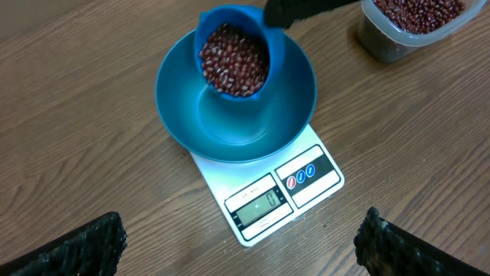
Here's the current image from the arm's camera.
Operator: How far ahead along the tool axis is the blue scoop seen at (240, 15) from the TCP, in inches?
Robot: Approx. 6.6 in.
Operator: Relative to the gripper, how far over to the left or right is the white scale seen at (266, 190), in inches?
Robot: Right by 1.0 in.
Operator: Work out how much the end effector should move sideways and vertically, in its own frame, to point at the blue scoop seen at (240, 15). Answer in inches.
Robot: Left by 0.2 in, up by 2.9 in.
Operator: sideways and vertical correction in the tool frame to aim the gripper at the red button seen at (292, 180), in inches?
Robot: Right by 2.3 in, down by 4.4 in.
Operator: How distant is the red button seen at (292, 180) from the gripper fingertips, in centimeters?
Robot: Approx. 22.3 cm.
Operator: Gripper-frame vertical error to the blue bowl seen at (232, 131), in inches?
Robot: Down by 2.3 in.
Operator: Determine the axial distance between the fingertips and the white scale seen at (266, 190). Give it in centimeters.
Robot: Approx. 17.6 cm.
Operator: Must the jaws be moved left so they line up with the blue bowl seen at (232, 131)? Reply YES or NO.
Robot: YES.
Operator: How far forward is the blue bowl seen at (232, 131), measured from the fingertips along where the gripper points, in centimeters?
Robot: Approx. 21.5 cm.
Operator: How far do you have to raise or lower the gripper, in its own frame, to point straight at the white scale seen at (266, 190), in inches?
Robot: Down by 4.7 in.
